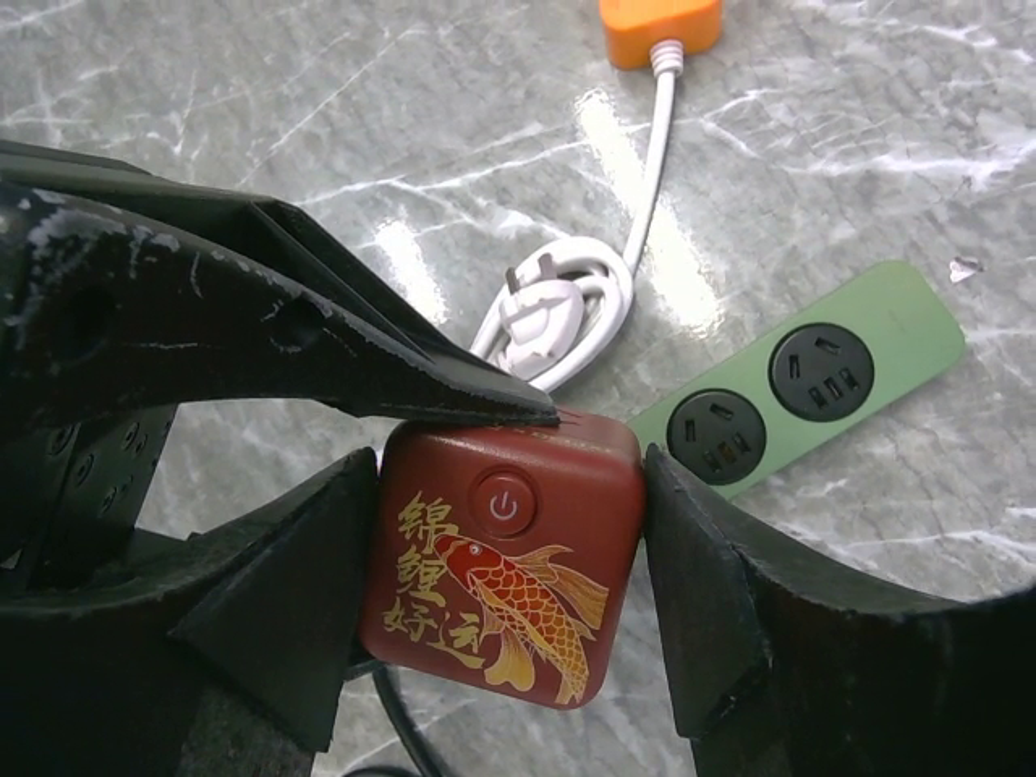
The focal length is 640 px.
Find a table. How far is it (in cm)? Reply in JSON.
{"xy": [243, 96], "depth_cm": 33.2}
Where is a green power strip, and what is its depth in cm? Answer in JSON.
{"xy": [811, 389], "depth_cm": 23.5}
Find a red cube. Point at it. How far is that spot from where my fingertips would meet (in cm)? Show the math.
Where the fingertips would meet: at (507, 464), depth ~ 14.9 cm
Red cube: at (502, 581), depth ~ 13.0 cm
Forward = object depth - fingertip depth = 13.0 - 14.9 = -1.9 cm
Right of the fingertips ~ 0.0 cm
Down from the fingertips ~ 2.2 cm
Distance = sqrt(forward**2 + right**2 + down**2) = sqrt((-1.9)**2 + 0.0**2 + 2.2**2) = 2.9 cm
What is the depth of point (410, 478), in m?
0.13
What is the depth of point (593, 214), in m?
0.29
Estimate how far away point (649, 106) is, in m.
0.28
